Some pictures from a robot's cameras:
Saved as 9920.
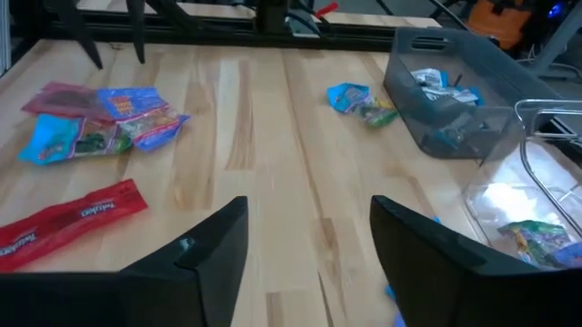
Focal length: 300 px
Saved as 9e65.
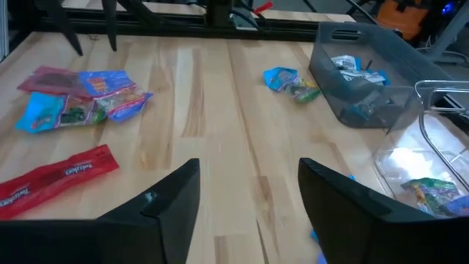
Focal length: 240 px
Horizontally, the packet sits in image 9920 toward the left.
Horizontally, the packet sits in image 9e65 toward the left.
